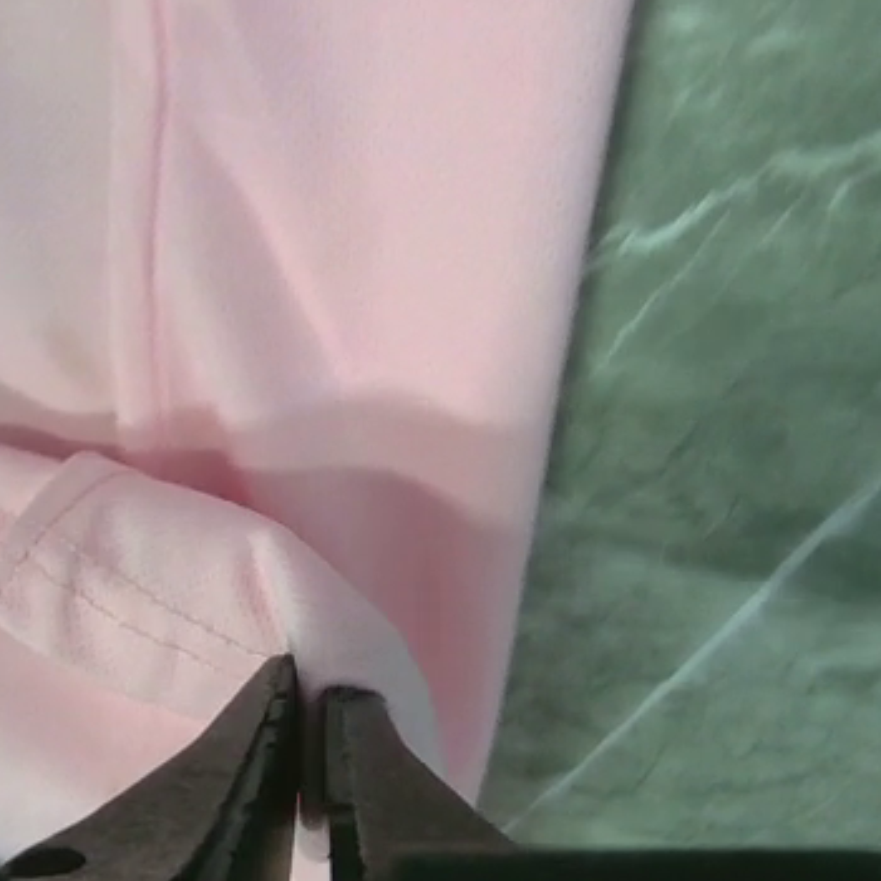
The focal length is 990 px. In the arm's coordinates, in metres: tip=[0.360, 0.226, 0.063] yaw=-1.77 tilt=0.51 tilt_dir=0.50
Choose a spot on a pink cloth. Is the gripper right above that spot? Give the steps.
Pink cloth: pixel (39, 341)
Where the gripper would land: (339, 640)
Gap right in the image ≈ -0.074 m
Gap up in the image ≈ 0.033 m
Image right, in the arm's axes = (cos(yaw), sin(yaw)) = (cos(-1.77), sin(-1.77)) = (-0.198, -0.980)
Image up, in the arm's axes = (-sin(yaw), cos(yaw)) = (0.980, -0.198)
Move = gap right × image right + gap up × image up = -0.074 × (-0.198, -0.980) + 0.033 × (0.980, -0.198) = (0.047, 0.066) m
Target = tip + move = (0.360, 0.226) + (0.047, 0.066) = (0.407, 0.292) m
Distance to move = √(0.047² + 0.066²) = 0.081 m
Lined up (within 0.02 m)? 0.081 ≥ 0.02, so no
